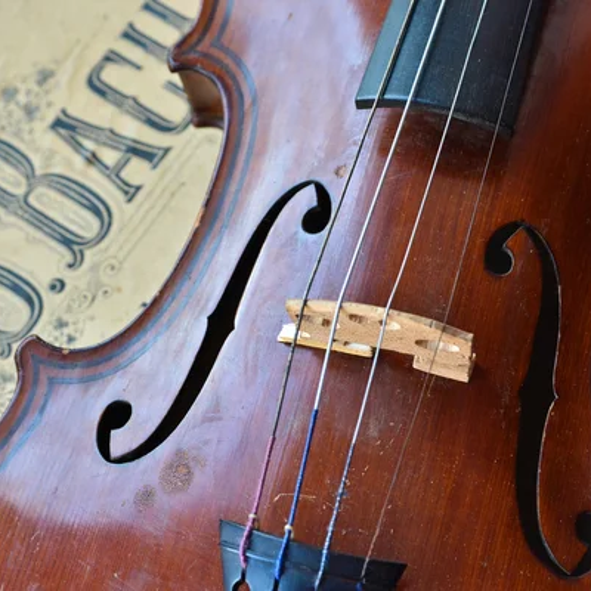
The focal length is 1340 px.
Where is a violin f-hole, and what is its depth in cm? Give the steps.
Location: (542, 408)
Edges: (516, 222), (566, 576)
Span in the image = sqrt((566 - 516)**2 + (576 - 222)**2) = 358 px
Physical span ~ 7.7 cm
Distance = focal length * physical span / span in the image = 1340 * 7.7 / 358 = 28.8 cm
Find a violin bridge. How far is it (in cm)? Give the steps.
Location: (398, 336)
Edges: (290, 316), (475, 355)
Span in the image = sqrt((475 - 290)**2 + (355 - 316)**2) = 189 px
Physical span ~ 3.9 cm
Distance = focal length * physical span / span in the image = 1340 * 3.9 / 189 = 27.7 cm
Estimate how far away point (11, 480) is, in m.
0.295
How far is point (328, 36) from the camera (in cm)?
32.2
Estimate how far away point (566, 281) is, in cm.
29.6
